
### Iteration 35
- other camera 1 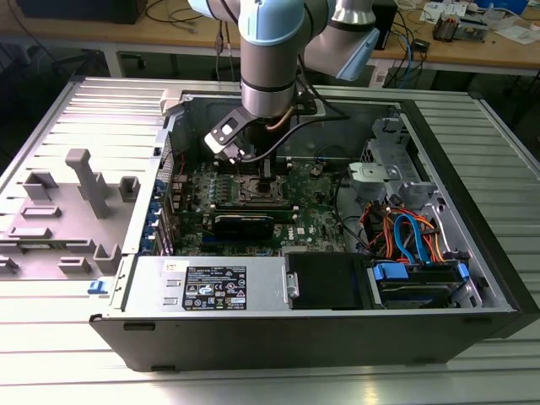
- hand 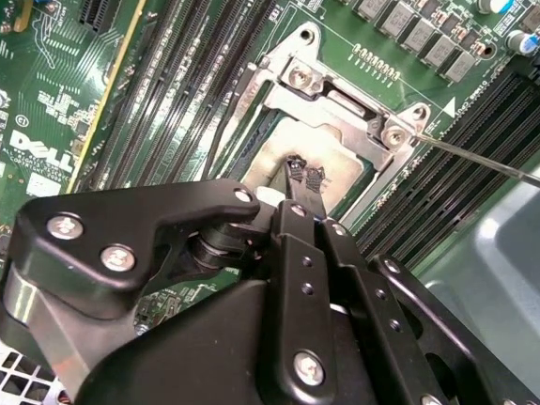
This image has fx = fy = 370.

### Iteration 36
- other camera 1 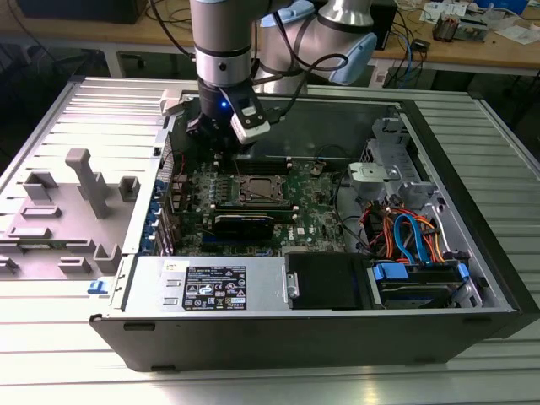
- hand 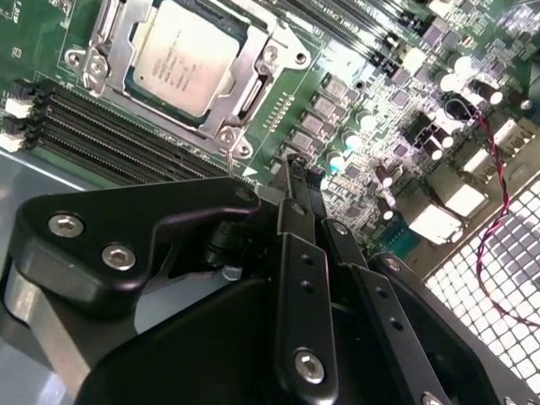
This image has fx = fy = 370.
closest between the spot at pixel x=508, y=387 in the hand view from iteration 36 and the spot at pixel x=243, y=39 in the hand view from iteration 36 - The spot at pixel x=508, y=387 in the hand view from iteration 36
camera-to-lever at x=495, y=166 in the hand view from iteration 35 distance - 11.4 centimeters
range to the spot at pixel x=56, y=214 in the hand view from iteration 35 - 7.2 centimeters
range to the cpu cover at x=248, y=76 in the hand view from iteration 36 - 17.5 centimeters
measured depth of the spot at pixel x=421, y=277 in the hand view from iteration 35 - 19.6 centimeters
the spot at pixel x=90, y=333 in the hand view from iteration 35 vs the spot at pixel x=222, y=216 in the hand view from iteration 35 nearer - The spot at pixel x=90, y=333 in the hand view from iteration 35
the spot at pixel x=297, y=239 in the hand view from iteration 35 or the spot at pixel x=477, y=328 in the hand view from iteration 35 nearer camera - The spot at pixel x=297, y=239 in the hand view from iteration 35
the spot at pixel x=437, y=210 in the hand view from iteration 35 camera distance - 17.5 centimeters
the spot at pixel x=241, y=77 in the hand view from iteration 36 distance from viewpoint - 17.5 centimeters
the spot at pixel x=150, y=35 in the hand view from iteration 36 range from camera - 16.5 centimeters
